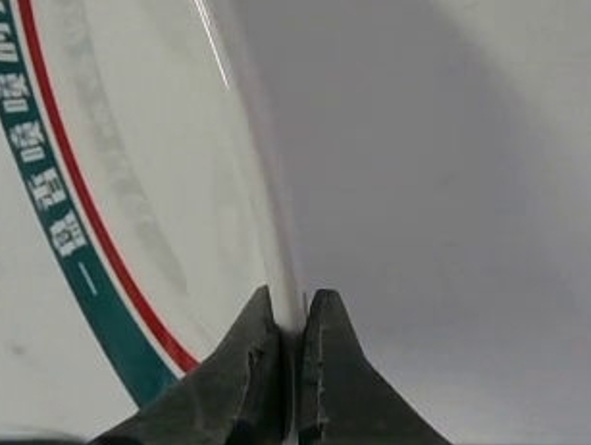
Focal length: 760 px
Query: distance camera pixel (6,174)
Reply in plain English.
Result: I'd say 32.7cm.
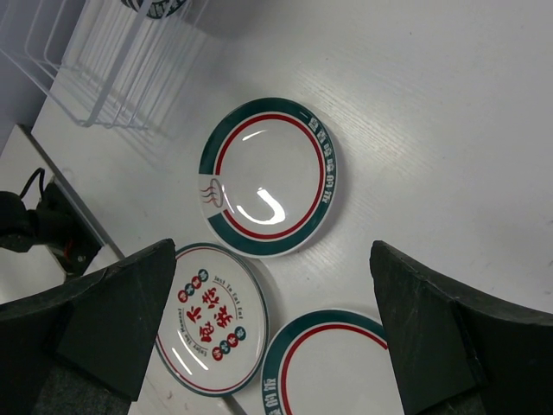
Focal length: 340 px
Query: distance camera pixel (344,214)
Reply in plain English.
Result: I'd say 39.3cm.
